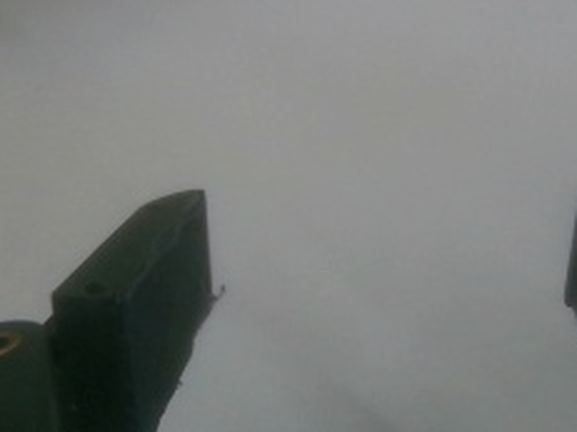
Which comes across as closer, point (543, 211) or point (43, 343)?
point (43, 343)

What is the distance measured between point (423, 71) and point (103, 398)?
0.787 ft

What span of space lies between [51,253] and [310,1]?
21.9cm

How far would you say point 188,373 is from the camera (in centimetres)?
16.0

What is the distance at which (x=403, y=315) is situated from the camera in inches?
6.67

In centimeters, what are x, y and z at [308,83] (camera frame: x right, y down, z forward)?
(1.0, -6.5, 26.4)

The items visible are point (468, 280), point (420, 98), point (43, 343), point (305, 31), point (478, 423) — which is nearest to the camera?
point (43, 343)

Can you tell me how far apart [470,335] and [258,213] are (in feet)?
0.284

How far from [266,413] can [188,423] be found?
0.067 feet

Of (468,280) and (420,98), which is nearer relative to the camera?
(468,280)

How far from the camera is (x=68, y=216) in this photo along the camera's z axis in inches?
8.13

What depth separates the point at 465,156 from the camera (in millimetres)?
222

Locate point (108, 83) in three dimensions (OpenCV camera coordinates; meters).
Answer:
(-0.086, -0.064, 0.269)

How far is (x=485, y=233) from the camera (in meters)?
0.191

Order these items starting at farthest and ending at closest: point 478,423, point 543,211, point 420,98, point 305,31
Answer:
point 305,31 → point 420,98 → point 543,211 → point 478,423

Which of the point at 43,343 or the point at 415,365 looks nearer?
the point at 43,343

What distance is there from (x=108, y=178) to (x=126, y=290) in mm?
162

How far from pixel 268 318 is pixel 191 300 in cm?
8.5

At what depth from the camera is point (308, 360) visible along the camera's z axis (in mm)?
161

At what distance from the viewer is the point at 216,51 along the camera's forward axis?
288 mm

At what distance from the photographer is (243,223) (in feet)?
0.656

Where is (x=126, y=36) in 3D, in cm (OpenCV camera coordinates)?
(-8.8, -9.9, 30.2)

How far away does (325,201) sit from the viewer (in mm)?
206
